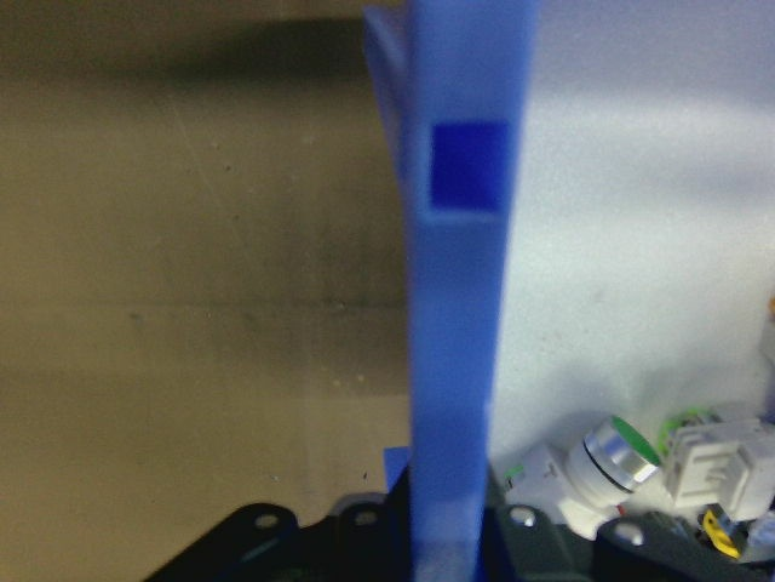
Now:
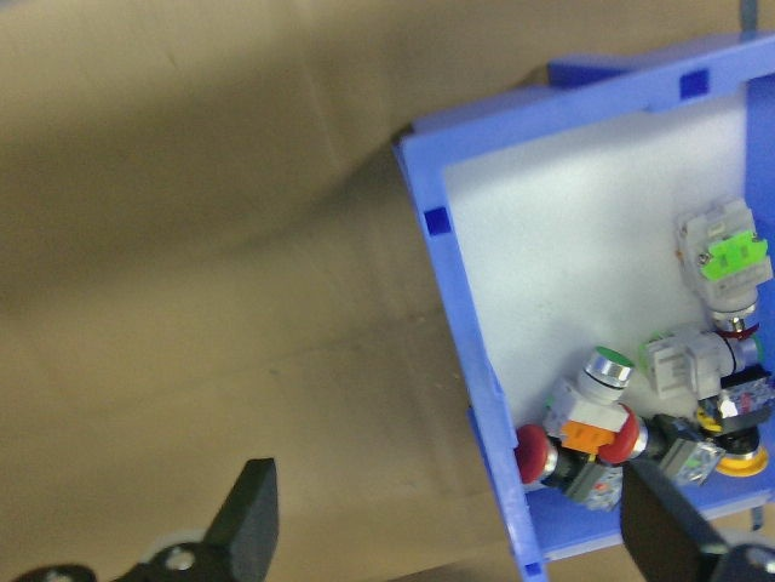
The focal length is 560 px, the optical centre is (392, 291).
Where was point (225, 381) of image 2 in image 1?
[70, 310]
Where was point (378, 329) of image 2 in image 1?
[282, 302]
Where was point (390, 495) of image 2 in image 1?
[244, 481]
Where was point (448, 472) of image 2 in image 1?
[317, 473]
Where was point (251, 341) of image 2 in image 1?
[115, 271]
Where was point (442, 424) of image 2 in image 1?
[326, 424]
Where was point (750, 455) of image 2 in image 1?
hidden
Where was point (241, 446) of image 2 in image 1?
[74, 389]
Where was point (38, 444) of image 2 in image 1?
out of view
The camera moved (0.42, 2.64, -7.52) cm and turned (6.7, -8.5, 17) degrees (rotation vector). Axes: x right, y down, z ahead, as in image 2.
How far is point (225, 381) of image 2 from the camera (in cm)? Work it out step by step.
In image 1: (70, 310)
Lens distortion: small
Corrected for the turn = (70, 310) rotated by (-6.7, 8.5, -17) degrees = (194, 449)
Parallax in y = 449 − 381 = 68 px
Pixels from centre = 449 − 291 = 158 px
Depth = (focal length × move down − pixels from centre × move ahead) / parallax = (560 × 2.64 − 158 × (-7.52)) / 68 = (1478.4 − (-1188.16)) / 68 = 2666.56 / 68 = 39.2 cm
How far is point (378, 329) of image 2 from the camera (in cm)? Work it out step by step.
In image 1: (282, 302)
Lens distortion: small
Corrected for the turn = (282, 302) rotated by (-6.7, 8.5, -17) degrees = (382, 386)
Parallax in y = 386 − 329 = 57 px
Pixels from centre = 386 − 291 = 95 px
Depth = (focal length × move down − pixels from centre × move ahead) / parallax = (560 × 2.64 − 95 × (-7.52)) / 57 = (1478.4 − (-714.4)) / 57 = 2192.8 / 57 = 38.5 cm
